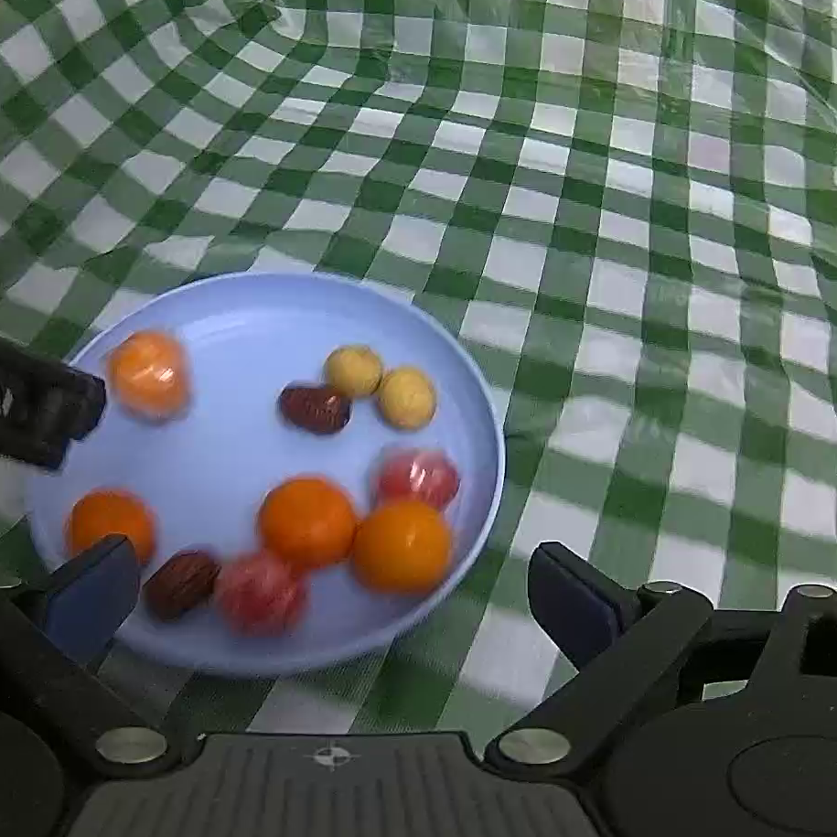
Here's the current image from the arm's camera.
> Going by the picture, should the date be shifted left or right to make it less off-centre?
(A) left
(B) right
(B) right
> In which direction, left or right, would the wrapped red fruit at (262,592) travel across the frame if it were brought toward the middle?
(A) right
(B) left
(A) right
